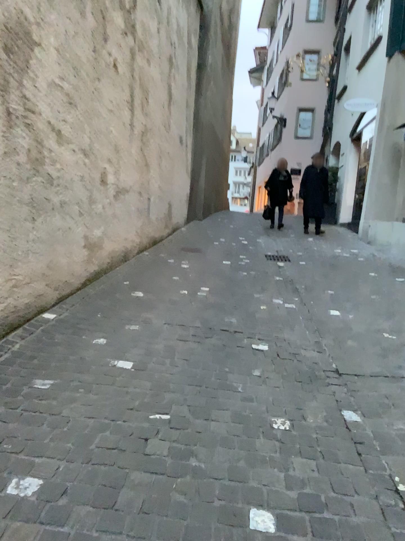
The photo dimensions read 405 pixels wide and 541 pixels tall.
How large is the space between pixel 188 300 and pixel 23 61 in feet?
7.54

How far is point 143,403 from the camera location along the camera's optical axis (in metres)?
2.32

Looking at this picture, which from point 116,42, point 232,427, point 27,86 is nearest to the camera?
point 232,427

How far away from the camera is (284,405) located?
2453 millimetres

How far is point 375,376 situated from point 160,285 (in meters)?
2.30

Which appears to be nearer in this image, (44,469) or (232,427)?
(44,469)

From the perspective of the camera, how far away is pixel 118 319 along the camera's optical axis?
350 centimetres

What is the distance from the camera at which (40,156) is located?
3.14 metres

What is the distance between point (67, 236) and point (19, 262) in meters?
0.76

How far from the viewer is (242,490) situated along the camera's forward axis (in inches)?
69.6

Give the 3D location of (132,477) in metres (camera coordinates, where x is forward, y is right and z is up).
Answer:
(1.77, -0.27, -0.84)

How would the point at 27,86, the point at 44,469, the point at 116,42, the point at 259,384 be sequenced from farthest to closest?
the point at 116,42
the point at 27,86
the point at 259,384
the point at 44,469

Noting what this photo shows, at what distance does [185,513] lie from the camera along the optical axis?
163 cm

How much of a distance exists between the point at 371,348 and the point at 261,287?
1682 mm

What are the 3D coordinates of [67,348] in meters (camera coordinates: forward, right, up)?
(2.89, -0.86, -0.54)

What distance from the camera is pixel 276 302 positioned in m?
4.42

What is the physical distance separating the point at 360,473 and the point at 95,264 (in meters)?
3.14

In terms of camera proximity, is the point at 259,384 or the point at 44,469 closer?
the point at 44,469

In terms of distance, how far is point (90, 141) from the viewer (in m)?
4.03

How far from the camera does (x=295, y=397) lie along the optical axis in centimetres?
256

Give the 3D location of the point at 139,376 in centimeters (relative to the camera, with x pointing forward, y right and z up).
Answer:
(262, -36, -65)

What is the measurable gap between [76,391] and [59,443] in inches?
18.3

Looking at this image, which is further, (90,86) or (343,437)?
(90,86)
